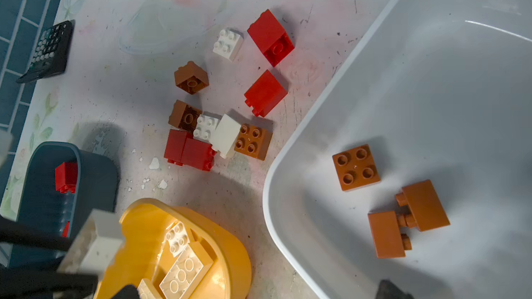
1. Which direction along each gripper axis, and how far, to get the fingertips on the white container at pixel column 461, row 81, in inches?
It needs 6.9 inches to the right, 1.9 inches up and 5.6 inches forward.
